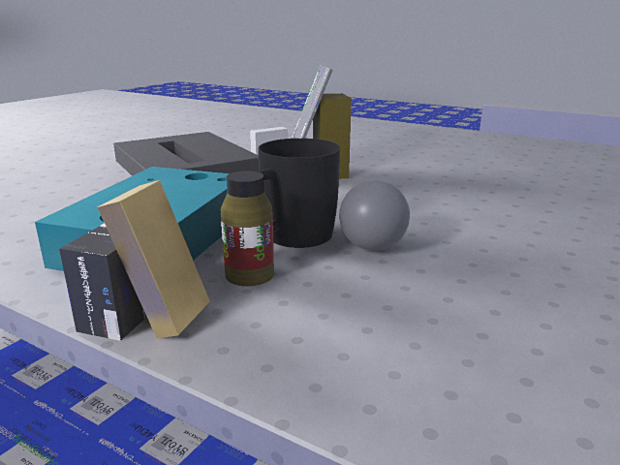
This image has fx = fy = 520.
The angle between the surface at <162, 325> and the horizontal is 90°.
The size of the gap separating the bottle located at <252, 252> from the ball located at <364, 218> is 2.9in.
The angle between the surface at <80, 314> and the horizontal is 90°.
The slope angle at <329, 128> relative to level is 90°.
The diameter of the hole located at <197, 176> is 1.0in.
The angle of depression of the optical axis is 23°.
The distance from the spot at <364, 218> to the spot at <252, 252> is 4.2in.
